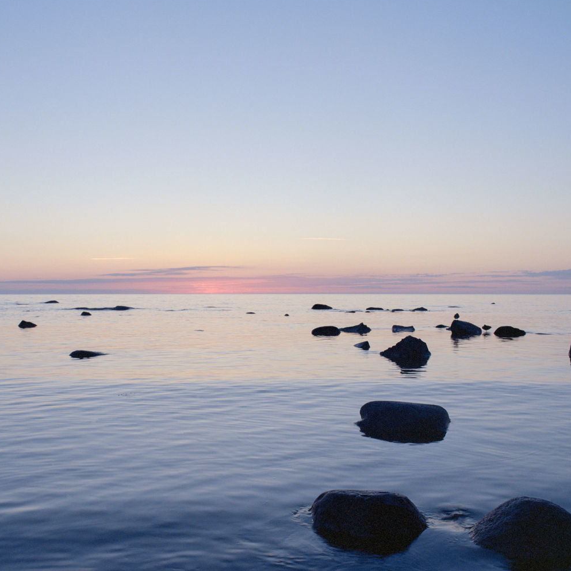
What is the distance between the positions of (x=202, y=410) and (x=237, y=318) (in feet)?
181

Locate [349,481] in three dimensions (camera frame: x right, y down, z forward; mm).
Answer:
(1101, 3386, 9422)

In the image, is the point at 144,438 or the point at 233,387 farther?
the point at 233,387

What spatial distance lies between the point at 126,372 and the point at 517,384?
15.6m

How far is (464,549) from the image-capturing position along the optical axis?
22.2 feet

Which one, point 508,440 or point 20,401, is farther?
point 20,401

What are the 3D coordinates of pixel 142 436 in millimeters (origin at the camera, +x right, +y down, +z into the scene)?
(-3253, 3436, 12364)

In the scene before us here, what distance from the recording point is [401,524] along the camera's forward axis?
709 centimetres

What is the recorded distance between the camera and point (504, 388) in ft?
64.1

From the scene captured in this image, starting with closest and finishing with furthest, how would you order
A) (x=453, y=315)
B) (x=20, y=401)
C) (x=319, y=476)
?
1. (x=319, y=476)
2. (x=20, y=401)
3. (x=453, y=315)

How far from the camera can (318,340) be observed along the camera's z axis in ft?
128

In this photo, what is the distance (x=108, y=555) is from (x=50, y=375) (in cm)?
1697

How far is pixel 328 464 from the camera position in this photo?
1035cm

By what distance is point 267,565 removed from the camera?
631 cm

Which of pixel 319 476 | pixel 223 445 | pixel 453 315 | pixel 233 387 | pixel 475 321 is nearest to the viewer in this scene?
pixel 319 476

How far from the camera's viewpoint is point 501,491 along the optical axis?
8.85 m

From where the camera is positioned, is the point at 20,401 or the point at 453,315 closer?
the point at 20,401

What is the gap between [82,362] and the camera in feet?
85.3

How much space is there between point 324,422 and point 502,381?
403 inches

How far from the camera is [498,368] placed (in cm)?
2490

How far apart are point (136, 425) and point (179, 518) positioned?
20.5 feet

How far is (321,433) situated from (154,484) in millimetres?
4892

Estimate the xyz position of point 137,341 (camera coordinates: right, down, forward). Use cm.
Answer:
(-1029, 395, 3775)
